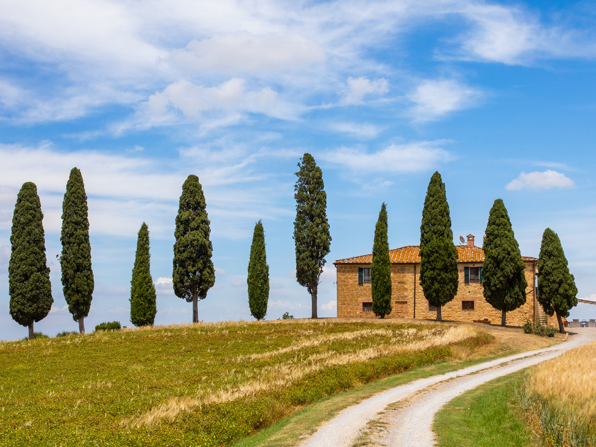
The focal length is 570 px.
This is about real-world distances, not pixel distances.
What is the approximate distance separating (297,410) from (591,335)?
4308 centimetres

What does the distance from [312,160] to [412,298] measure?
18.8 metres

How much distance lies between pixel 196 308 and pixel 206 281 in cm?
301

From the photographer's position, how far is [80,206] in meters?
57.1

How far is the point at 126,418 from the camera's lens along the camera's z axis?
55.5ft

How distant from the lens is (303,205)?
200 ft

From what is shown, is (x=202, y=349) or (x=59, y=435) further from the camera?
(x=202, y=349)

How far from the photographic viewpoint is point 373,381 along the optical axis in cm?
2678

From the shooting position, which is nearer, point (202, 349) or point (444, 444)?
point (444, 444)

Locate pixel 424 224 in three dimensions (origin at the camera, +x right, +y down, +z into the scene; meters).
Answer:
(12.17, 0.18, 54.52)

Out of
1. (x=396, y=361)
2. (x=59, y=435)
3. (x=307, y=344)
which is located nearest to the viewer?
(x=59, y=435)

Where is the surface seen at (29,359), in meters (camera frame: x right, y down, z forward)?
(-16.84, 8.60, 36.82)

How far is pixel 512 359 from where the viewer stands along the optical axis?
3506cm

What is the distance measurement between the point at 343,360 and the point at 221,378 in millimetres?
7151

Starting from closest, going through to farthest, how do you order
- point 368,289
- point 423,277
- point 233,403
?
point 233,403, point 423,277, point 368,289

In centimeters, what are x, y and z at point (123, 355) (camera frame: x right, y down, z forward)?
(-1071, 822, 3573)

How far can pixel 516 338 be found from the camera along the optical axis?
4424 centimetres

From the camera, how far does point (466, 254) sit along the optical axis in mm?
65029

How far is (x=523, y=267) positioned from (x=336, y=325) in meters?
20.2

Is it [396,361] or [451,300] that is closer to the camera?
[396,361]

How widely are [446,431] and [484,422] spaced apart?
2.02 m

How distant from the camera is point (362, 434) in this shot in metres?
15.4

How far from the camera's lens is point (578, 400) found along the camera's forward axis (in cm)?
1397
